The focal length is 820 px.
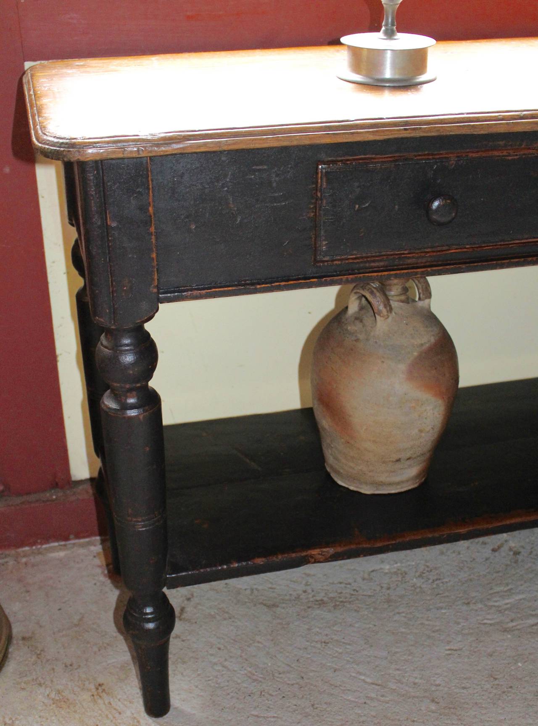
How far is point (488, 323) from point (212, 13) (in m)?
0.77

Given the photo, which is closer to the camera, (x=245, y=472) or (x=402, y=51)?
(x=402, y=51)

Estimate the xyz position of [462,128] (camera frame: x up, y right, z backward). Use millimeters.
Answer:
(238, 197, -830)

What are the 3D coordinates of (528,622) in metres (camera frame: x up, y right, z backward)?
(-0.42, 0.42, -1.32)

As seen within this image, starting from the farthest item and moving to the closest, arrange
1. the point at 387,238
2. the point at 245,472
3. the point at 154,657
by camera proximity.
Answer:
the point at 245,472 > the point at 154,657 > the point at 387,238

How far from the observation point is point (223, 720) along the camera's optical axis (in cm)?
117

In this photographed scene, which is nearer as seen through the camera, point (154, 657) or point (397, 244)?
point (397, 244)

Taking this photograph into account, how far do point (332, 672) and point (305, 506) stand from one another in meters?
0.26

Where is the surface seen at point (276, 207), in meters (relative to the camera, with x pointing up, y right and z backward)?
(0.16, 0.01, -0.86)

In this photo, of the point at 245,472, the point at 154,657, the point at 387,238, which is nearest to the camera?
the point at 387,238

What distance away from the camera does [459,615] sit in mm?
1341

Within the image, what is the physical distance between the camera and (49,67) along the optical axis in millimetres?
1100

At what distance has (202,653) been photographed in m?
1.28

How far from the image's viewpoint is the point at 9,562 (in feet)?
4.83

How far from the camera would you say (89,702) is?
3.93ft

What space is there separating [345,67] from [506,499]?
672 millimetres

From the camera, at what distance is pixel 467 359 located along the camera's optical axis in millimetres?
1614

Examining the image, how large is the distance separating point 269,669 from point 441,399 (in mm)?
488

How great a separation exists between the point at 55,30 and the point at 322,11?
40 cm

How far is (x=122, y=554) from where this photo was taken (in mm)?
1018

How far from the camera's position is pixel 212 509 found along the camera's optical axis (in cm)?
122

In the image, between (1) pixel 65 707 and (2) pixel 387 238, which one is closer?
(2) pixel 387 238

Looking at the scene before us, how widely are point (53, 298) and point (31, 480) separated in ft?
1.13
